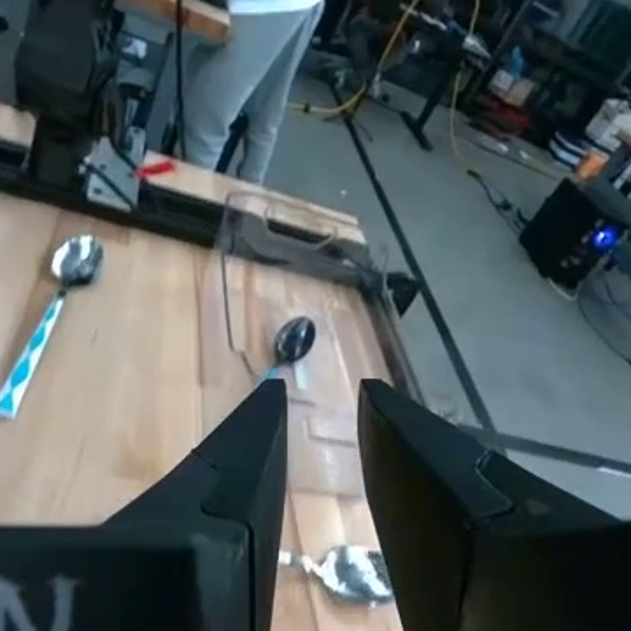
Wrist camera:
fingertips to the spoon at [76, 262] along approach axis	38.1 cm.
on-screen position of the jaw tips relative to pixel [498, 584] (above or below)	Above.
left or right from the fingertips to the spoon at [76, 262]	Left.
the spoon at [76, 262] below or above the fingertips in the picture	Above.
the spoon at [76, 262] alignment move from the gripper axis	Left: 18.9 cm and down: 7.9 cm.
